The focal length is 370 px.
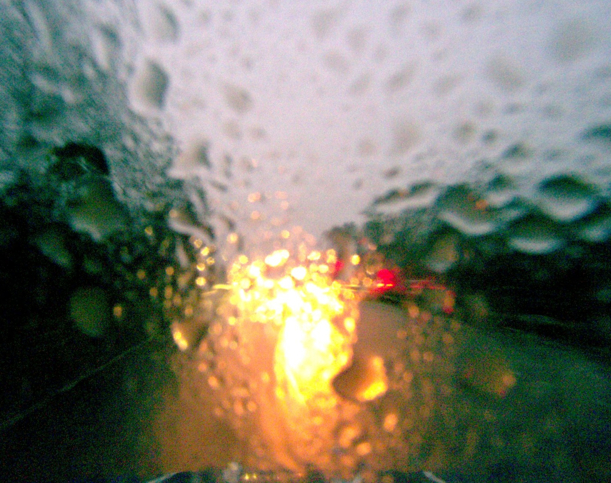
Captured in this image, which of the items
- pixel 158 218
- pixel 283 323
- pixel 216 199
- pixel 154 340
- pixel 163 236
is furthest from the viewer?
pixel 163 236

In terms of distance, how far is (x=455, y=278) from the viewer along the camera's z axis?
2038 inches

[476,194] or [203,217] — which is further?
[476,194]

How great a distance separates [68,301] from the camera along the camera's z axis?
18544mm

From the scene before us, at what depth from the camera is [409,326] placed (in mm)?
13445

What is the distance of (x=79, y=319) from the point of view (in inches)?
602

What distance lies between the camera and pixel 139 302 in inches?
1090

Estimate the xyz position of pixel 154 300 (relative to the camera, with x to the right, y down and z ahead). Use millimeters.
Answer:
(-13258, 5030, 30106)

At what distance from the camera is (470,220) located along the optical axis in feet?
180

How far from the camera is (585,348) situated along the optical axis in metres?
10.3

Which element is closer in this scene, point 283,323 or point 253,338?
point 253,338

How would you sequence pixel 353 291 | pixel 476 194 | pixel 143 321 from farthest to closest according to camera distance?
pixel 476 194 > pixel 353 291 > pixel 143 321

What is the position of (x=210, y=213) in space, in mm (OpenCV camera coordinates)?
(-12001, -3508, 44409)

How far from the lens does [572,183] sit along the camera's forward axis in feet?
167

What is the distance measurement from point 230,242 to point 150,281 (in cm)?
3790

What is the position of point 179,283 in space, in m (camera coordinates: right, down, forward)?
(-18.01, 5.69, 49.65)

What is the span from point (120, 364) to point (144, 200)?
40453 millimetres

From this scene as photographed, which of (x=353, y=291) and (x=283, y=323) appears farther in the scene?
(x=353, y=291)

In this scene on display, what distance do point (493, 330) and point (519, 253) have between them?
130 ft

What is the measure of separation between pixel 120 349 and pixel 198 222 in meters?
37.0

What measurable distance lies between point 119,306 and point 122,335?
17.5 m

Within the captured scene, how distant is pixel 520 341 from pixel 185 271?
60.0m

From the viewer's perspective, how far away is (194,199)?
46.3m
